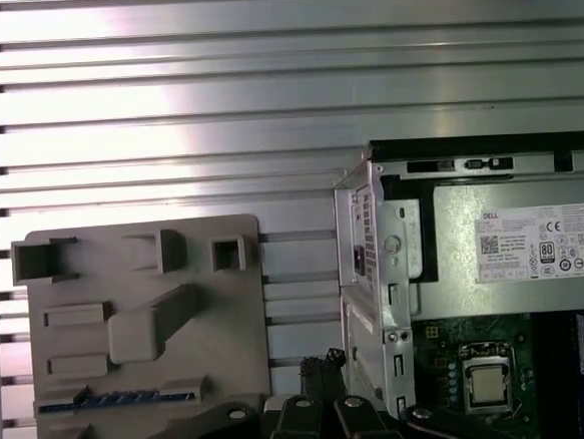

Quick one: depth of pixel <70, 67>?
384 millimeters

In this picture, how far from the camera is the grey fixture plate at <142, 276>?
370 millimeters

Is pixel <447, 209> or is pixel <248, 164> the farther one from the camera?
Pixel <248, 164>

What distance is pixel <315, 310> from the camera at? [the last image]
380 millimeters

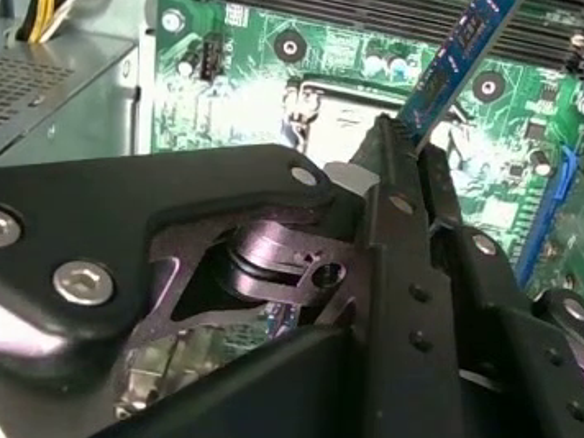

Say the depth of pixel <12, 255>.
74 millimeters

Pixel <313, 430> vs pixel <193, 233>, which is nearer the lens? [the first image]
Pixel <313, 430>

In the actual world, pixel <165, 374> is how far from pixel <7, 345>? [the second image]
232 millimeters

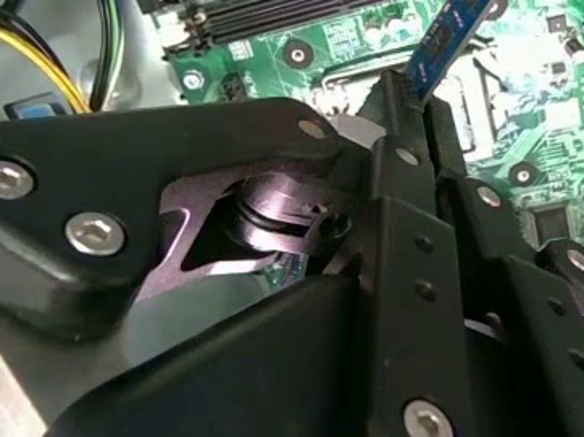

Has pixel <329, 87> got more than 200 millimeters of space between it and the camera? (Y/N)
Y

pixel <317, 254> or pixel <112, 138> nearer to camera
Pixel <112, 138>

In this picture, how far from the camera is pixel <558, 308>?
97 millimeters

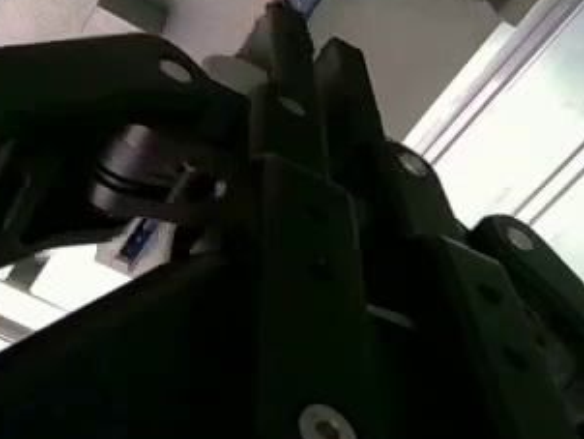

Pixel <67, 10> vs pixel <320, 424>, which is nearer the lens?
Pixel <320, 424>

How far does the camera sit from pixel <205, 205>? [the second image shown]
98 millimeters

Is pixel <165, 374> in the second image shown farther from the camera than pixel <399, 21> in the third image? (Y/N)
Y

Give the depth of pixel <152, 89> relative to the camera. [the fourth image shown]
106 millimeters

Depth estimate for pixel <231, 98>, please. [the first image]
384 millimeters

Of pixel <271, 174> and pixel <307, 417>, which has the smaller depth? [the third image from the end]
Pixel <307, 417>

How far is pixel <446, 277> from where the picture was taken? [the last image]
99 millimeters

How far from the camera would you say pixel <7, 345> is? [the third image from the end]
72 millimeters

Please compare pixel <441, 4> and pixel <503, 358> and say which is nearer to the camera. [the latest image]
Pixel <503, 358>

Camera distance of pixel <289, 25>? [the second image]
237 millimeters

